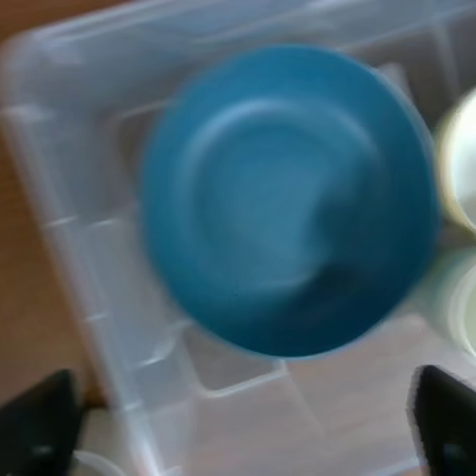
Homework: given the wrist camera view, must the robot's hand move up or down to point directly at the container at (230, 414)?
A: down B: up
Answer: A
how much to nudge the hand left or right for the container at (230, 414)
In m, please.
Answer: 0.018 meters left
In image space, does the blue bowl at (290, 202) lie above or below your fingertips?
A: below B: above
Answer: B
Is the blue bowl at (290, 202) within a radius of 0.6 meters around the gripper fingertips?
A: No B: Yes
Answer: B
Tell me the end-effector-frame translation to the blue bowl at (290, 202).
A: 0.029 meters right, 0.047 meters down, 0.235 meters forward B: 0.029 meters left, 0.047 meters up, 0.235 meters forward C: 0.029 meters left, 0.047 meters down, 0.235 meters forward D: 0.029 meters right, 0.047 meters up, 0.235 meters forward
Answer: A
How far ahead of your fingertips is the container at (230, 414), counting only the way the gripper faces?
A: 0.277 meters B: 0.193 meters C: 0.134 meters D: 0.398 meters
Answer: B
